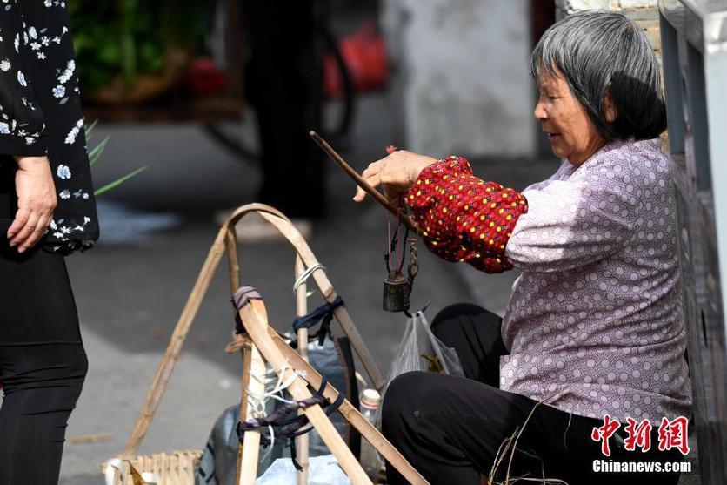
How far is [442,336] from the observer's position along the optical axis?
579cm

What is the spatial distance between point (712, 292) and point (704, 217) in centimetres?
14

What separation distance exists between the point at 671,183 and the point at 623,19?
0.36 meters

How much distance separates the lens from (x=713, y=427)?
13.9 feet

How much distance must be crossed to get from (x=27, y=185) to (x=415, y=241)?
946 mm

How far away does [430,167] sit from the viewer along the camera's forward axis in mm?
4684

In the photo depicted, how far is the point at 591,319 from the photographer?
184 inches

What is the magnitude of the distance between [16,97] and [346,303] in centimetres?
603

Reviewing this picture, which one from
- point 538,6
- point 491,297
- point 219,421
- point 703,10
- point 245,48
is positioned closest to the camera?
point 703,10

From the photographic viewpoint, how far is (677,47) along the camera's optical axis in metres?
4.30

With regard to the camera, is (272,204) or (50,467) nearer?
(50,467)

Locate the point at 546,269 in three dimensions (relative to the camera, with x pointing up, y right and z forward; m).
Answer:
(-0.05, 0.35, 4.52)

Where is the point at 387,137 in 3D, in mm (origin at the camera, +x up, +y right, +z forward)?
(826, 188, 18594)

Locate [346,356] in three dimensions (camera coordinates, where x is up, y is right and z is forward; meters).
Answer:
(-0.26, -0.04, 5.45)

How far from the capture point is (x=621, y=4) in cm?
608

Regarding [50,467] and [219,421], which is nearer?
[50,467]

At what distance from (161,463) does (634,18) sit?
1646 mm

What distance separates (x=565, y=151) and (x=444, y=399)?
58 centimetres

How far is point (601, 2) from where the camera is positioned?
6145 mm

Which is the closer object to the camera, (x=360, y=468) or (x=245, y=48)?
(x=360, y=468)

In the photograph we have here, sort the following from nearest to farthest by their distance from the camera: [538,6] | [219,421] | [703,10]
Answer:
[703,10] → [219,421] → [538,6]

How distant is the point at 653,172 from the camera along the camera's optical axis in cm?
461

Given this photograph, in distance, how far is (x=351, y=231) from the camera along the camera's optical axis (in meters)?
13.0
